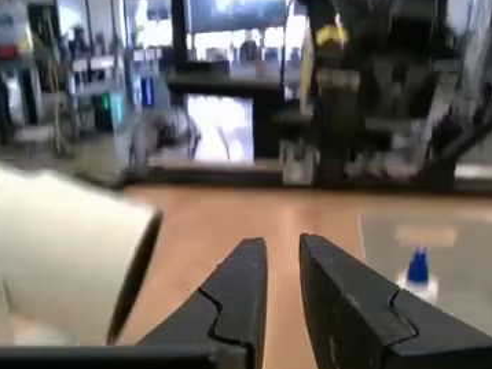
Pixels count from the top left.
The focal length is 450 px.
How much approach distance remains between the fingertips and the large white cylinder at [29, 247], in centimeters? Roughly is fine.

16 cm

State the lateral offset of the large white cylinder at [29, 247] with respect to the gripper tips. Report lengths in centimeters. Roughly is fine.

15 cm to the left

